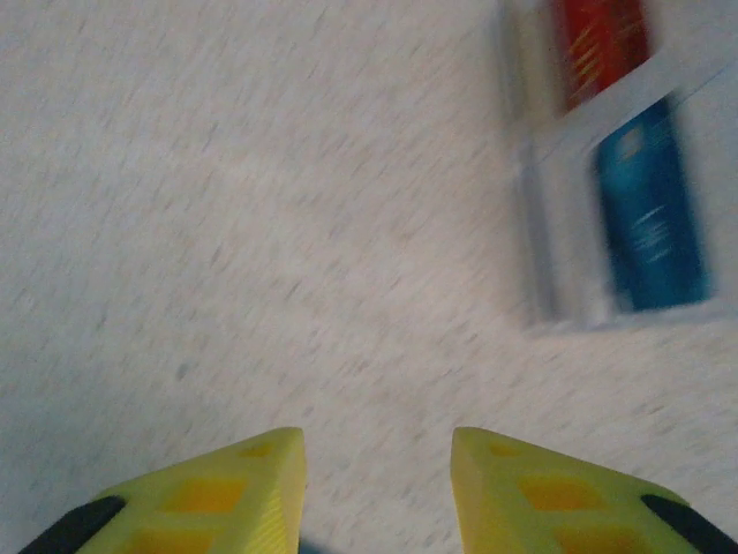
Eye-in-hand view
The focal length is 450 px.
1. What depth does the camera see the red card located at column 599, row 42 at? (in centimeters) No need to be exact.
21 centimeters
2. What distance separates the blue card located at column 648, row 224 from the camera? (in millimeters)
191 millimeters
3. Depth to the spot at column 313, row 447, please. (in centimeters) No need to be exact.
25 centimeters
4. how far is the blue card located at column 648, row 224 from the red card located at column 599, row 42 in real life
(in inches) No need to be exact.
4 inches
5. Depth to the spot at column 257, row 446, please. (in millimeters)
82 millimeters
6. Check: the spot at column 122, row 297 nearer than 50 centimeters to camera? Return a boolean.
true
